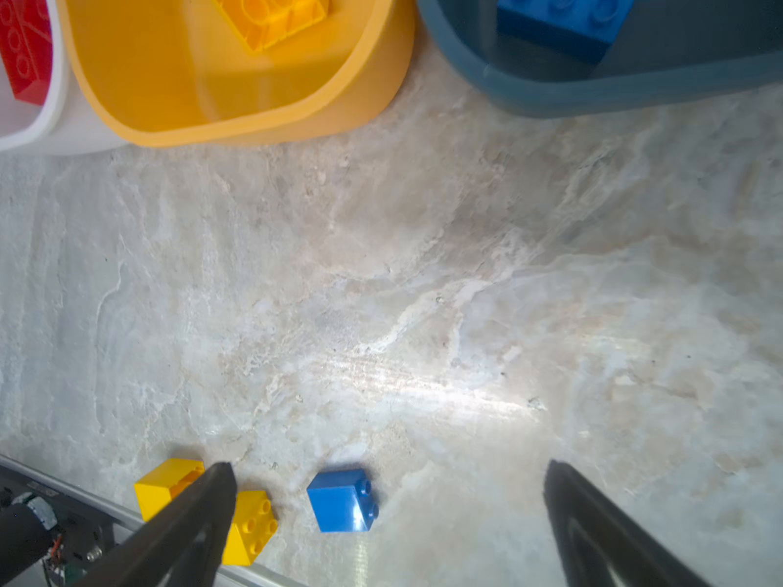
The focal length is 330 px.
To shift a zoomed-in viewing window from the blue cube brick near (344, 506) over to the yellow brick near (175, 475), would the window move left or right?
left
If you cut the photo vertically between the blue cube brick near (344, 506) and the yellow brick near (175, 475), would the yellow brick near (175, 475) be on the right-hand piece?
no
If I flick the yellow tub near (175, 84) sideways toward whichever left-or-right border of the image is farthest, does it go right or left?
right
